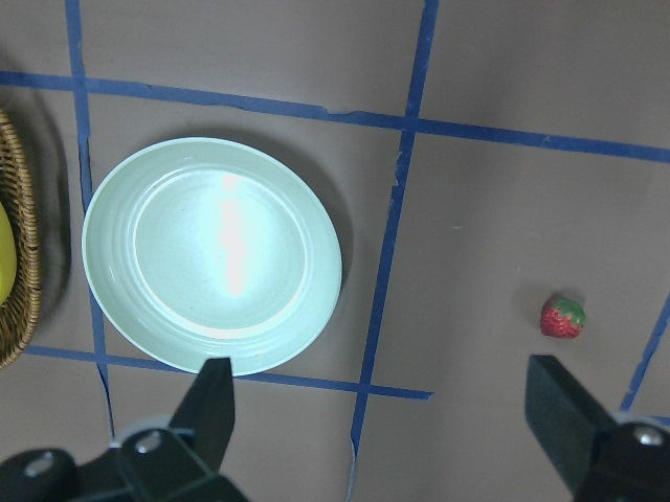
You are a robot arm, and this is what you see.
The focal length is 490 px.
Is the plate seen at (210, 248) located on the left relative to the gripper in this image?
yes
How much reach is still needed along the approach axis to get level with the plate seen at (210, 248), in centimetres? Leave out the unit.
23
